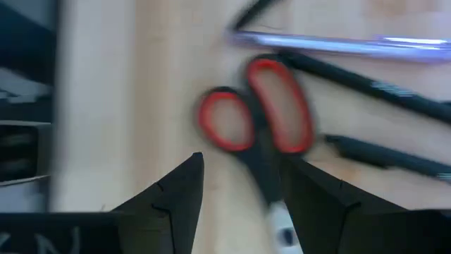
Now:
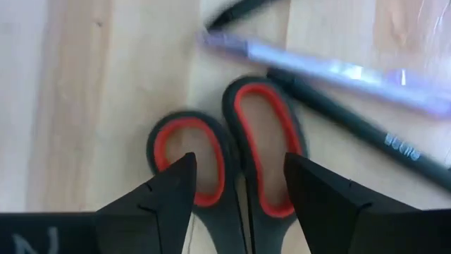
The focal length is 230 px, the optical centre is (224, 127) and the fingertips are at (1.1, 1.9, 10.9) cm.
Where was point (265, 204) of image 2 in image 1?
[284, 145]
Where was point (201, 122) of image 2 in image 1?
[231, 94]
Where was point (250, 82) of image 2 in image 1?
[261, 58]
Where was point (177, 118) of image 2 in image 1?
[216, 92]
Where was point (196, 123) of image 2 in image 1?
[228, 95]
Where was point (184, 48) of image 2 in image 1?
[216, 45]
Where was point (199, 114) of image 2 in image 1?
[229, 88]
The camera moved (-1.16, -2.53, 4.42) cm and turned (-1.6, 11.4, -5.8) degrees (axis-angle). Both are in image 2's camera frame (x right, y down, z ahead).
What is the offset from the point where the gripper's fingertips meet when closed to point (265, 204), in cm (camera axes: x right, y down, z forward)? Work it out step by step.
In image 1: (284, 145)
Lens distortion: small
Without the rotation = (284, 145) rotated by (1.6, -11.4, 5.8) degrees = (235, 142)
Disparity in y = 142 - 204 = -62 px
Pixels from centre = 142 - 127 = 15 px
Depth = (focal length × move down - pixels from centre × move ahead) / disparity = (230 × (-2.53) - 15 × 4.42) / (-62) = (-581.9 - 66.3) / (-62) = -648.2 / (-62) = 10.5 cm
Right of the camera = (x - centre x) × depth / focal length = (265 - 224) × 10.5 / 230 = 1.9 cm
Down from the camera = (y - centre y) × depth / focal length = (204 - 127) × 10.5 / 230 = 3.5 cm
Offset = (right, down, depth) - fingertips = (1.9, 3.5, 10.5) - (1.1, 1.9, 10.9) = (0.8, 1.6, -0.4) cm
Would the fingertips close on that exact spot? maybe
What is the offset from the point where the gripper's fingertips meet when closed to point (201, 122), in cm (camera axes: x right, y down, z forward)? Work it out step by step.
In image 1: (231, 94)
Lens distortion: small
Without the rotation = (231, 94) rotated by (1.6, -11.4, 5.8) degrees = (189, 86)
Disparity in y = 86 - 122 = -36 px
Pixels from centre = 86 - 127 = -41 px
Depth = (focal length × move down - pixels from centre × move ahead) / disparity = (230 × (-2.53) - (-41) × 4.42) / (-36) = (-581.9 - (-181.22)) / (-36) = -400.68 / (-36) = 11.1 cm
Right of the camera = (x - centre x) × depth / focal length = (201 - 224) × 11.1 / 230 = -1.1 cm
Down from the camera = (y - centre y) × depth / focal length = (122 - 127) × 11.1 / 230 = -0.2 cm
Offset = (right, down, depth) - fingertips = (-1.1, -0.2, 11.1) - (1.1, 1.9, 10.9) = (-2.2, -2.1, 0.2) cm
Would the fingertips close on that exact spot? no
